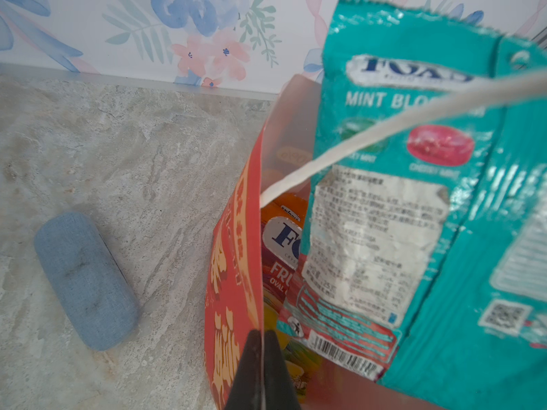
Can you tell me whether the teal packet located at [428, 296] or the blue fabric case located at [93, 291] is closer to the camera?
teal packet
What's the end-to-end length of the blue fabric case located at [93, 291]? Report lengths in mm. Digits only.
157
